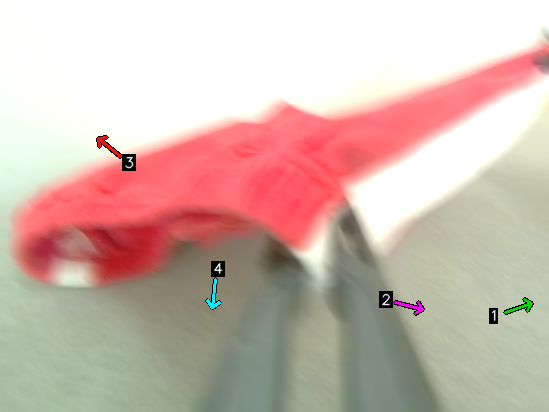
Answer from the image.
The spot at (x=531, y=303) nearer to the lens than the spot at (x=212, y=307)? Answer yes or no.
no

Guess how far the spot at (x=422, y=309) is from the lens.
roughly 23.0 cm

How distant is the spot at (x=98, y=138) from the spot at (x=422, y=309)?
roughly 33.4 cm

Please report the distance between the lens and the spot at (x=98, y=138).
roughly 38.2 cm

